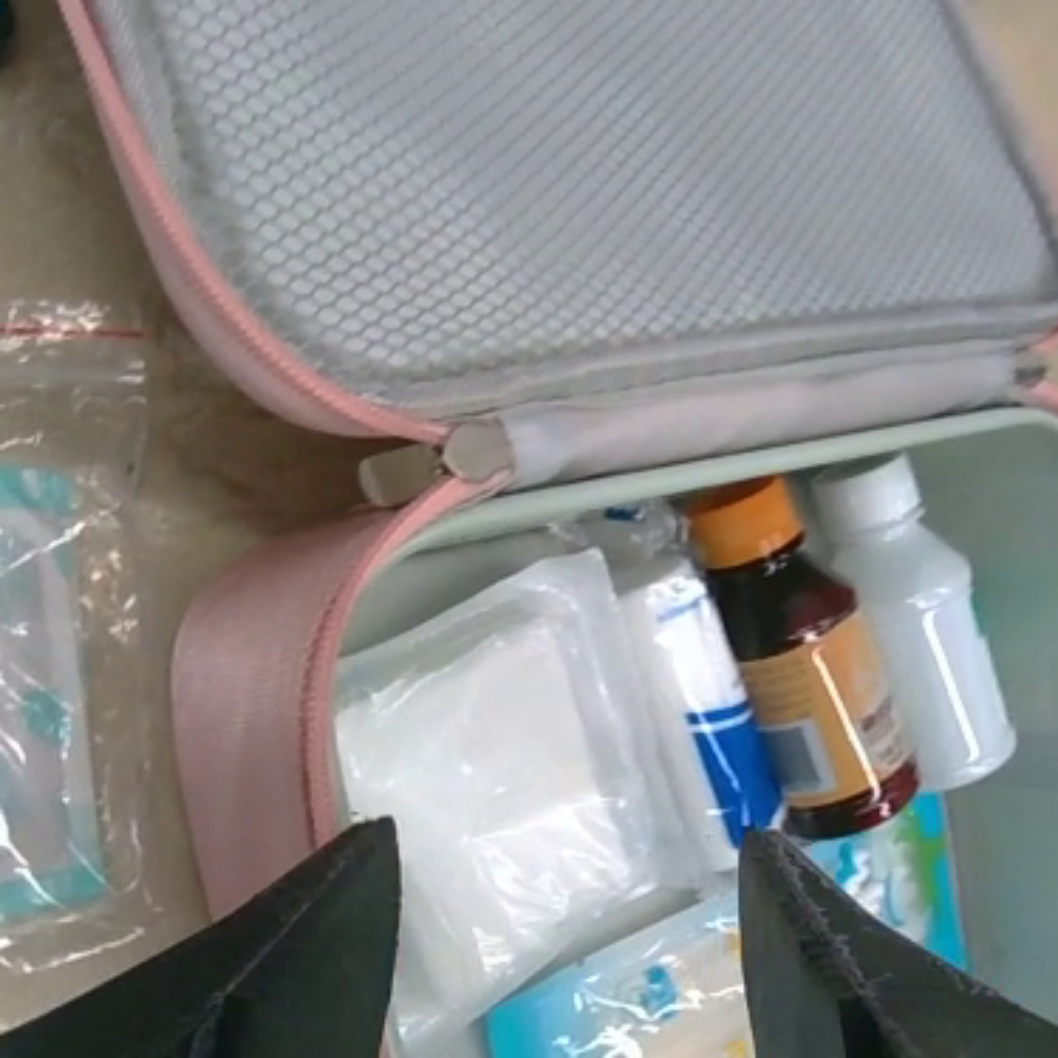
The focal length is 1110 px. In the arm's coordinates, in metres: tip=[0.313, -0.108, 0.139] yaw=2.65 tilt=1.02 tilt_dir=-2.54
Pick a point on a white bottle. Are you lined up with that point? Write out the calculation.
White bottle: at (912, 584)
Where the gripper would land, going straight down: (250, 780)
Offset right in the image: about 0.176 m
Offset up in the image: about 0.050 m
Image right, in the arm's axes = (cos(yaw), sin(yaw)) = (cos(2.65), sin(2.65)) = (-0.882, 0.472)
Image up, in the arm's axes = (-sin(yaw), cos(yaw)) = (-0.472, -0.882)
Move = offset right * image right + offset up * image up = 0.176 * (-0.882, 0.472) + 0.050 * (-0.472, -0.882) = (-0.179, 0.039) m
New position = tip + move = (0.313, -0.108) + (-0.179, 0.039) = (0.134, -0.069) m
Distance to move = sqrt((-0.179)^2 + 0.039^2) = 0.183 m
Lined up (within 0.02 m)? 0.183 >= 0.02, so no
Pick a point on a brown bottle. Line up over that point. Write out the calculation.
Brown bottle: at (838, 748)
Where the gripper would land, going straight down: (250, 780)
Offset right in the image: about 0.143 m
Offset up in the image: about 0.004 m
Image right, in the arm's axes = (cos(yaw), sin(yaw)) = (cos(2.65), sin(2.65)) = (-0.882, 0.472)
Image up, in the arm's axes = (-sin(yaw), cos(yaw)) = (-0.472, -0.882)
Move = offset right * image right + offset up * image up = 0.143 * (-0.882, 0.472) + 0.004 * (-0.472, -0.882) = (-0.128, 0.064) m
New position = tip + move = (0.313, -0.108) + (-0.128, 0.064) = (0.185, -0.044) m
Distance to move = sqrt((-0.128)^2 + 0.064^2) = 0.143 m
Lined up to begin with (within 0.02 m)? 0.143 >= 0.02, so no
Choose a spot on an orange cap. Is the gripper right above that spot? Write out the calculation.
Orange cap: at (742, 521)
Where the gripper would land, going straight down: (250, 780)
Offset right in the image: about 0.115 m
Offset up in the image: about 0.064 m
Image right, in the arm's axes = (cos(yaw), sin(yaw)) = (cos(2.65), sin(2.65)) = (-0.882, 0.472)
Image up, in the arm's axes = (-sin(yaw), cos(yaw)) = (-0.472, -0.882)
Move = offset right * image right + offset up * image up = 0.115 * (-0.882, 0.472) + 0.064 * (-0.472, -0.882) = (-0.132, -0.002) m
New position = tip + move = (0.313, -0.108) + (-0.132, -0.002) = (0.181, -0.110) m
Distance to move = sqrt((-0.132)^2 + (-0.002)^2) = 0.132 m
Lined up (within 0.02 m)? 0.132 >= 0.02, so no
